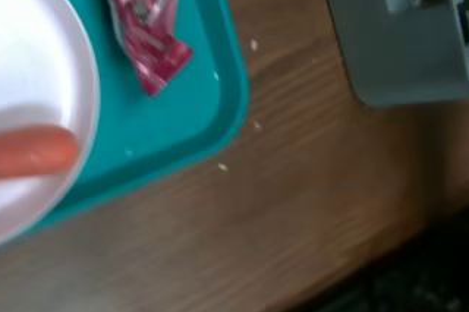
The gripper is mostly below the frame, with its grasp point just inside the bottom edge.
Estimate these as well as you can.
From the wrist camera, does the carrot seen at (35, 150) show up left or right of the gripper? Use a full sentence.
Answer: Relative to my fingers, the carrot seen at (35, 150) is on my left.
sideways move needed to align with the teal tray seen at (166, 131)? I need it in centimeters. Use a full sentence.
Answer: To line the gripper up with the teal tray seen at (166, 131), it needs to move 0.5 cm to the left.
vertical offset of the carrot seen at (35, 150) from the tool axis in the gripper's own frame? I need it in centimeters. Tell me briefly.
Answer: It's 5.6 cm down.
